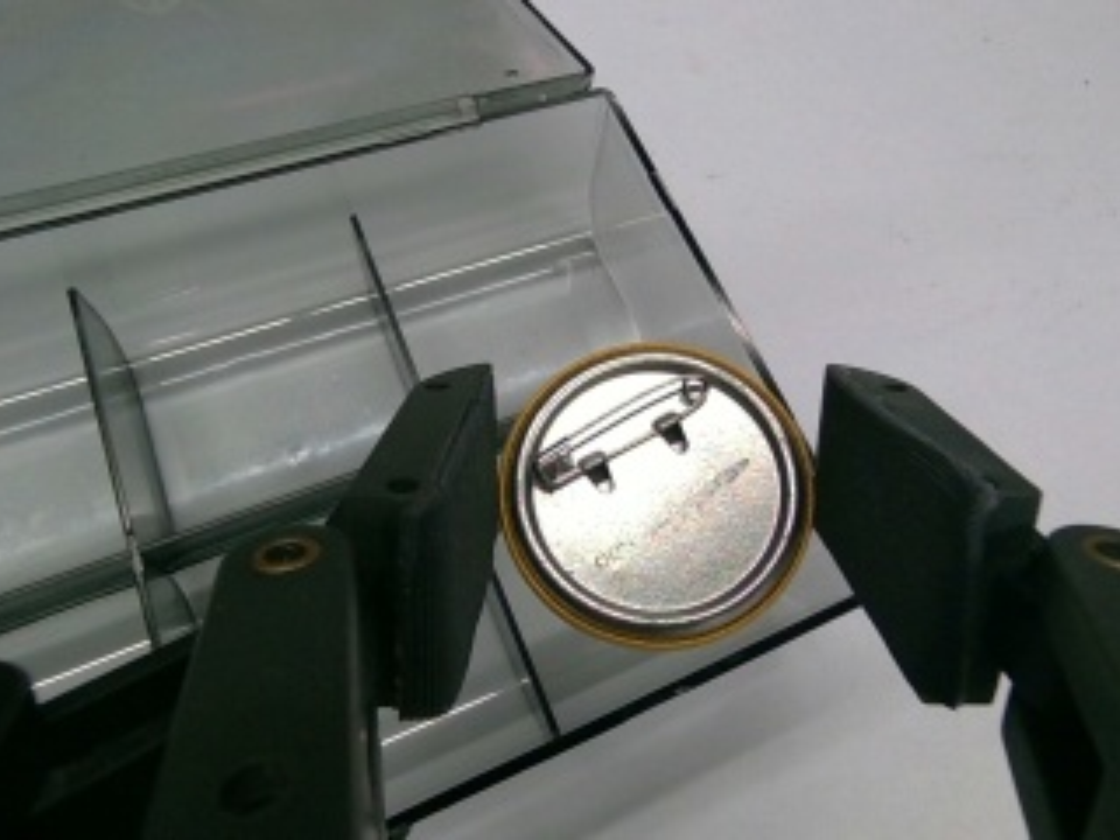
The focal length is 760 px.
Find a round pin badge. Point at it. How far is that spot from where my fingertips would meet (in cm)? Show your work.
Where the fingertips would meet: pixel (678, 463), depth ~ 11.2 cm
Round pin badge: pixel (656, 488), depth ~ 9.7 cm
Ahead = object depth - fingertip depth = 9.7 - 11.2 = -1.5 cm
Right of the fingertips ~ -0.4 cm
Down from the fingertips ~ 0.2 cm
Straight-line distance = sqrt(ahead**2 + right**2 + down**2) = sqrt((-1.5)**2 + (-0.4)**2 + 0.2**2) = 1.6 cm
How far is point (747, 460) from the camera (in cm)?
9.8
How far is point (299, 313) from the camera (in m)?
0.183
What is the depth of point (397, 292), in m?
0.189
